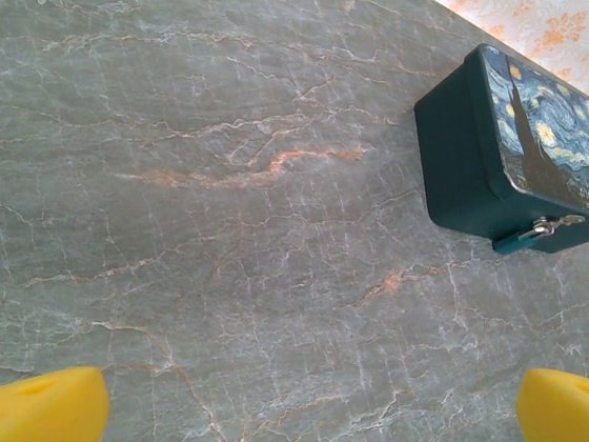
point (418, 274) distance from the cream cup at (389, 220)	Not in frame.
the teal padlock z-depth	13 inches.
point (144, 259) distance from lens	8 inches.
